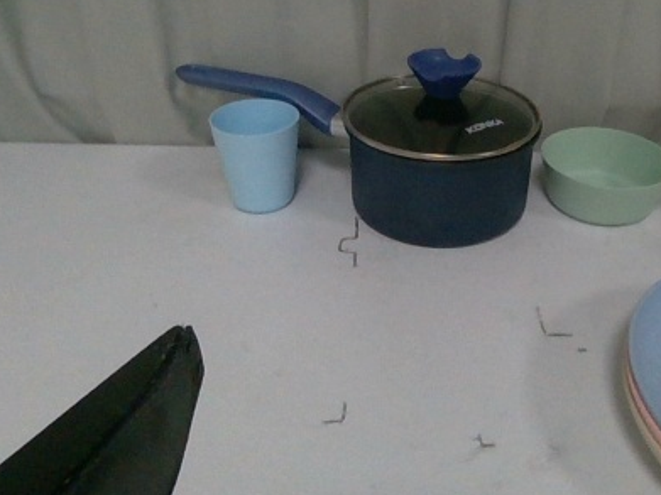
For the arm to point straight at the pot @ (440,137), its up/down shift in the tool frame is 16.1 centimeters down.
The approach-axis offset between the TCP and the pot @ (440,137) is 40.4 centimeters.
